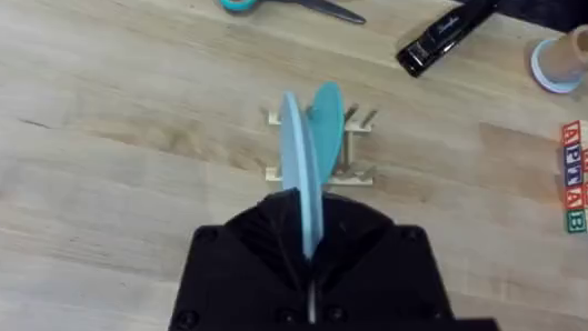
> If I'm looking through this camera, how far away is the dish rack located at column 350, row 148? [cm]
49.6 centimetres
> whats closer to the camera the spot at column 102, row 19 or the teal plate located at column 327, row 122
the teal plate located at column 327, row 122
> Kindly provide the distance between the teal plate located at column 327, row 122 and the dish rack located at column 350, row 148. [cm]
9.0 centimetres
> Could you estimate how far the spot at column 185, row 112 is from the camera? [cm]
48.3 centimetres
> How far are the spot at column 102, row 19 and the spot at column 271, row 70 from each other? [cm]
21.0 centimetres
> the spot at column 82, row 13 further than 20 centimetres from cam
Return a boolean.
true
